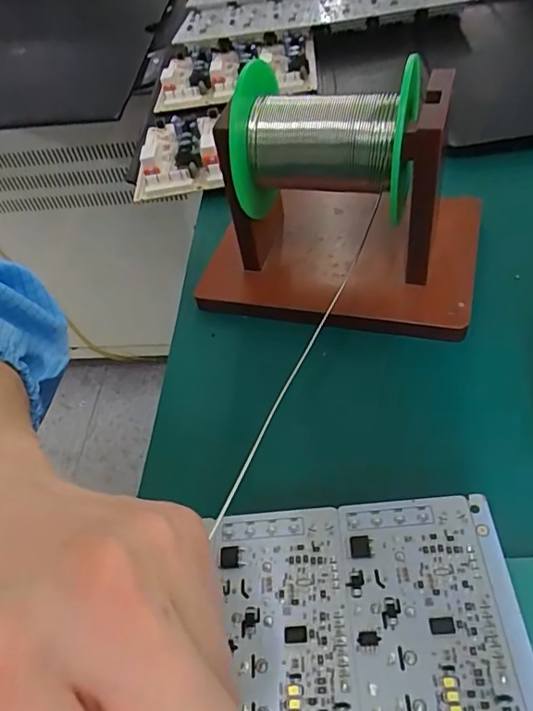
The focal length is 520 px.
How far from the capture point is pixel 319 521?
6.78 inches

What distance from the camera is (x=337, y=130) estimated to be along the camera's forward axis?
0.226m

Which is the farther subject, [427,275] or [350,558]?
[427,275]

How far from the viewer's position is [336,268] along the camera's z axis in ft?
0.902

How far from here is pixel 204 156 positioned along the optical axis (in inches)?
13.78

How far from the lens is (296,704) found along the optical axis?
5.60 inches

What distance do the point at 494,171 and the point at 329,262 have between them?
0.129 m

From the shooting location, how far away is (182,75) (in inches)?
18.15

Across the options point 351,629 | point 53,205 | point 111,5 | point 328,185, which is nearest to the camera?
point 351,629

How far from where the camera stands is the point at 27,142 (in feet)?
2.562

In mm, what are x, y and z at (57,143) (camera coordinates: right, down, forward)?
(-311, -315, 771)

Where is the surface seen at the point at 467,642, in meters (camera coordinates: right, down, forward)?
(0.056, 0.080, 0.145)

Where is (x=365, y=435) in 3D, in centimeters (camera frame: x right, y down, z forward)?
(5.0, 4.0, 25.9)

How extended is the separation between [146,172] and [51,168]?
536mm

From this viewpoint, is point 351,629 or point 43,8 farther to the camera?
point 43,8

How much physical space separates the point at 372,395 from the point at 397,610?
11.7 centimetres

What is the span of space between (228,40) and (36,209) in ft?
1.699

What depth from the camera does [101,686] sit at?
9.9cm

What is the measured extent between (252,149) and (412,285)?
0.101 metres

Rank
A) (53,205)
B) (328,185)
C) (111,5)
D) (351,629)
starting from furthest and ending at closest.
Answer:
1. (53,205)
2. (111,5)
3. (328,185)
4. (351,629)

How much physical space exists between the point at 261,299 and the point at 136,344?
846 mm

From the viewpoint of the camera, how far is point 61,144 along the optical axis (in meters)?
0.769
